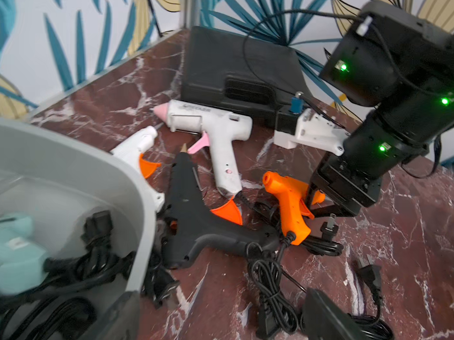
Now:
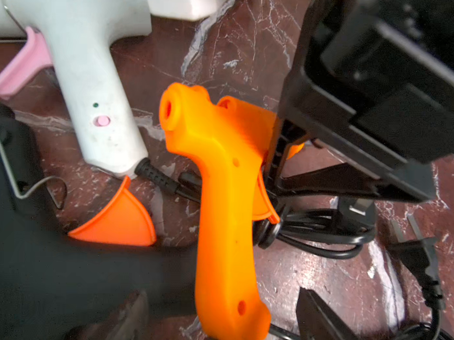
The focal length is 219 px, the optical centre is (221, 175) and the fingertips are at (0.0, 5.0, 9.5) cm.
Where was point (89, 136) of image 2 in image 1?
[223, 176]
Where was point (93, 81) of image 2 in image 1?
[227, 155]
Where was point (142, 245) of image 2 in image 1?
[238, 224]
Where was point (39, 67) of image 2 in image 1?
[203, 146]
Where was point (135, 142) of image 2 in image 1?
[239, 182]
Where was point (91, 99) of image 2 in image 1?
[225, 162]
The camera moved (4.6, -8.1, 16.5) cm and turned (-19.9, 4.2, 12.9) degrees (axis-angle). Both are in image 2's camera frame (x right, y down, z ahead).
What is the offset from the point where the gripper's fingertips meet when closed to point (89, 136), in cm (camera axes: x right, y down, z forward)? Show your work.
Match in image 1: (223, 176)
Lens distortion: small
Without the rotation = (223, 176) rotated by (19.9, -4.2, -12.9) degrees = (198, 99)
Shift in x = 198 − 89 = 109 px
Pixels from centre = 198 − 221 = -23 px
Depth = (focal length × move right − pixels from centre × move ahead) / shift = (219 × 4.6 − (-23) × 16.5) / 109 = (1007.4 − (-379.5)) / 109 = 1386.9 / 109 = 12.7 cm
Right of the camera ≈ -7.6 cm
Down from the camera ≈ -2.1 cm
From the fingertips = (right, down, depth) − fingertips = (-7.6, -2.1, 12.7) − (0.0, 5.0, 9.5) = (-7.6, -7.1, 3.2) cm
Would the fingertips close on that exact spot? no
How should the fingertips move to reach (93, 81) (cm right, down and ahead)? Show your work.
Match in image 1: (227, 155)
Lens distortion: small
Without the rotation = (227, 155) rotated by (19.9, -4.2, -12.9) degrees = (196, 74)
Shift in x = 196 − 93 = 103 px
Pixels from centre = 196 − 221 = -25 px
Depth = (focal length × move right − pixels from centre × move ahead) / shift = (219 × 4.6 − (-25) × 16.5) / 103 = (1007.4 − (-412.5)) / 103 = 1419.9 / 103 = 13.8 cm
Right of the camera ≈ -8.1 cm
Down from the camera ≈ -5.6 cm
From the fingertips = (right, down, depth) − fingertips = (-8.1, -5.6, 13.8) − (0.0, 5.0, 9.5) = (-8.1, -10.6, 4.3) cm
Would the fingertips close on that exact spot? no
